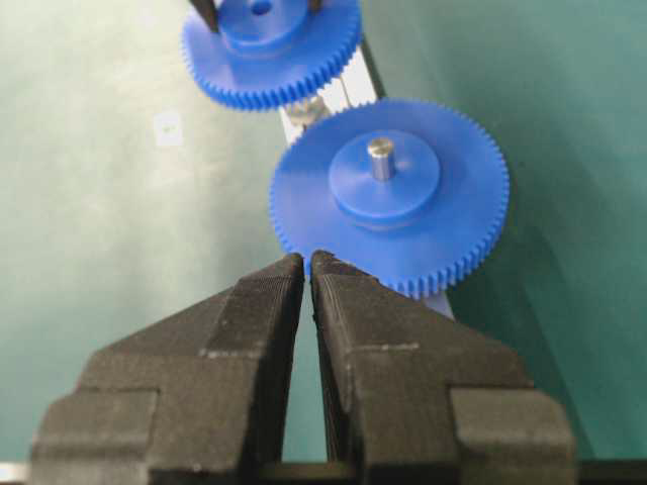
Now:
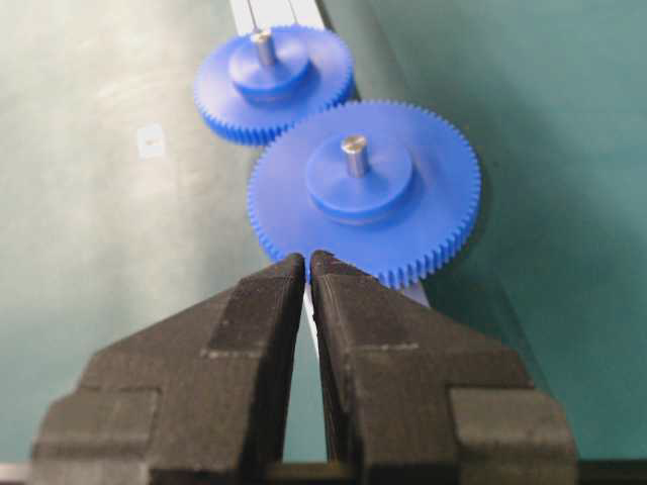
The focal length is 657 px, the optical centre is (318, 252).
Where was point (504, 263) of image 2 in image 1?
[529, 270]
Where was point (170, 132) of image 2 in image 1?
[187, 120]
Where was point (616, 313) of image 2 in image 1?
[641, 327]
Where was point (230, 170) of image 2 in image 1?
[249, 162]
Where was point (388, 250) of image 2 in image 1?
[413, 258]
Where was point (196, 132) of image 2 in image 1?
[214, 121]
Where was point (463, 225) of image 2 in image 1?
[490, 234]
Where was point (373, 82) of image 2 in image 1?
[397, 74]
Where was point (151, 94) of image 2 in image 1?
[168, 79]
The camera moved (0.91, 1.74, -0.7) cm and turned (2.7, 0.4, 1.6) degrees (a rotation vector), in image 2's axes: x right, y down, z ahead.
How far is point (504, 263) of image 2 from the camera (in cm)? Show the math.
In image 1: (529, 270)
Lens distortion: small
Without the rotation = (529, 270) rotated by (-2.7, -0.4, -1.6) degrees = (525, 295)
Parallax in y = 295 - 263 = 32 px
Pixels from centre = 295 - 252 = 43 px
Depth = (focal length · move down - pixels from centre · move ahead) / parallax = (657 · 1.74 - 43 · (-0.7)) / 32 = (1143.18 - (-30.1)) / 32 = 1173.28 / 32 = 36.7 cm
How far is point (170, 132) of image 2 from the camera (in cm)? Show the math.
In image 1: (187, 120)
Lens distortion: small
Without the rotation = (187, 120) rotated by (-2.7, -0.4, -1.6) degrees = (180, 155)
Parallax in y = 155 - 132 = 23 px
Pixels from centre = 155 - 252 = -97 px
Depth = (focal length · move down - pixels from centre · move ahead) / parallax = (657 · 1.74 - (-97) · (-0.7)) / 23 = (1143.18 - 67.9) / 23 = 1075.28 / 23 = 46.8 cm
